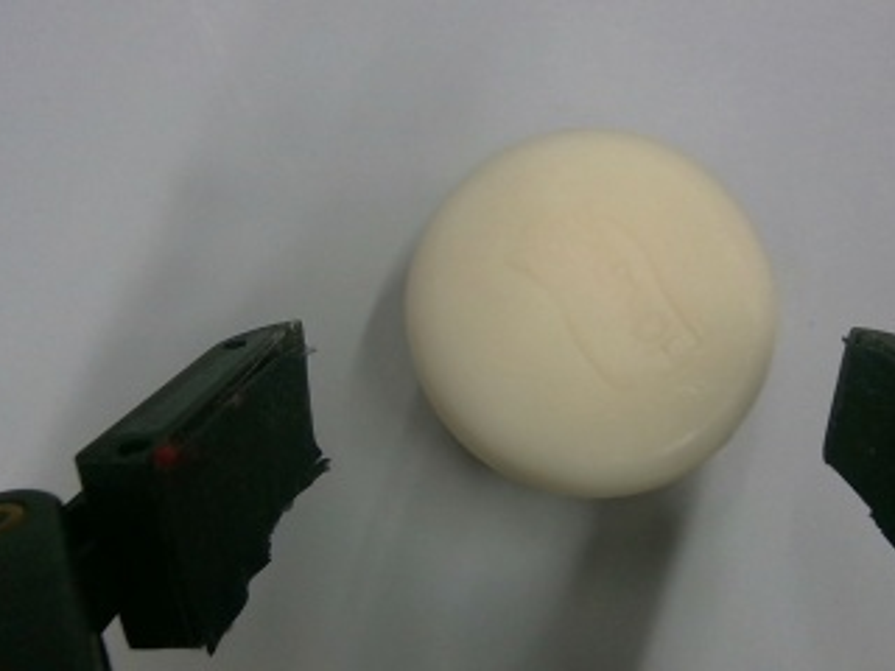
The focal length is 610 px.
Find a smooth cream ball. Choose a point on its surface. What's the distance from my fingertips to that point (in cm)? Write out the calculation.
Where the fingertips would meet: at (569, 370), depth ≈ 11.2 cm
Smooth cream ball: at (591, 286), depth ≈ 9.9 cm
Forward = object depth - fingertip depth = 9.9 - 11.2 = -1.3 cm
Right of the fingertips ≈ 0.2 cm
Down from the fingertips ≈ -1.4 cm
Straight-line distance = √(forward² + right² + down²) = √((-1.3)² + 0.2² + (-1.4)²) = 1.9 cm
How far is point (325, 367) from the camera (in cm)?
13.3
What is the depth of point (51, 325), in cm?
13.3
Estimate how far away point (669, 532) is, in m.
0.128
